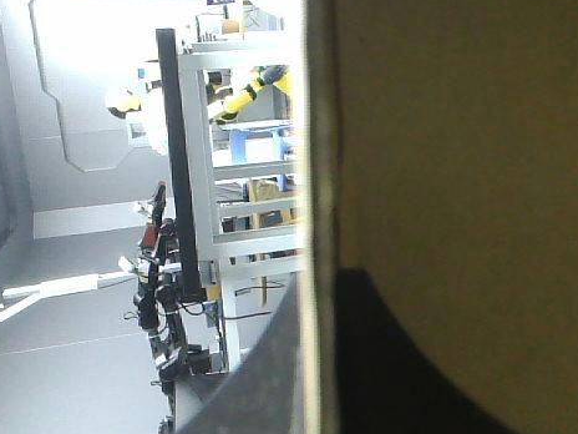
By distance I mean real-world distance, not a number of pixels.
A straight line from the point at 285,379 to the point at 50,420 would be 14ft long.
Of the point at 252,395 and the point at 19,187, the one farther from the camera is the point at 19,187.
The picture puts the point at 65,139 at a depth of 19ft.
